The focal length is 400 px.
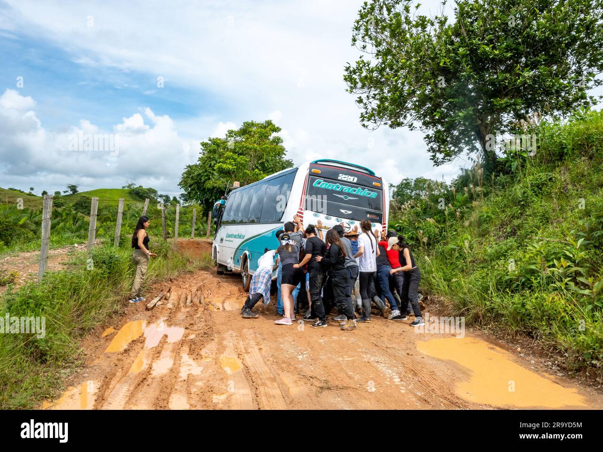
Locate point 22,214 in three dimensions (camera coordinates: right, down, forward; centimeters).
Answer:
(-1087, -46, 1539)

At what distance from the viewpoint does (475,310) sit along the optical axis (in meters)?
6.95

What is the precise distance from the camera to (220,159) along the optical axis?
25.1 metres

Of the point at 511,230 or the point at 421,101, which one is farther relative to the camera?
the point at 421,101

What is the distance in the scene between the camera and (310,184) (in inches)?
337

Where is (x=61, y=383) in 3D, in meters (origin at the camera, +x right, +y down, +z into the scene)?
(-2.57, 1.69, 4.23)

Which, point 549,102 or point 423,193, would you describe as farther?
point 423,193

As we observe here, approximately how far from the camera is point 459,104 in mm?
10868

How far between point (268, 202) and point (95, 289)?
4.45 metres

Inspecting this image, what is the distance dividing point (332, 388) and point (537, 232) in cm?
567

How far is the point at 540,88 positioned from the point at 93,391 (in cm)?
1177

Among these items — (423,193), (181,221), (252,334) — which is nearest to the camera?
(252,334)

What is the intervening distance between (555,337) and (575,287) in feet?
2.89

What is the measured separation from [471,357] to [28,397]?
5241mm

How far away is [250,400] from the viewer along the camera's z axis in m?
3.90

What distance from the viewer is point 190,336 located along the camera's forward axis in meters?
6.06

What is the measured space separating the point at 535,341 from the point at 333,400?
351cm

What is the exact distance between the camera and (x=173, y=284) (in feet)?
33.8

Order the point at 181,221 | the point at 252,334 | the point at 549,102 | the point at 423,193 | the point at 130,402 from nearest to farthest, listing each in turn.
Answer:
the point at 130,402 → the point at 252,334 → the point at 549,102 → the point at 423,193 → the point at 181,221

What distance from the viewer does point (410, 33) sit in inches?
471

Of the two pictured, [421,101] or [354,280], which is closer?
[354,280]

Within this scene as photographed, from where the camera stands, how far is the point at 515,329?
605 centimetres

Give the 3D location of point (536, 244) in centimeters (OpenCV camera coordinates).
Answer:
(405, 33, 683)
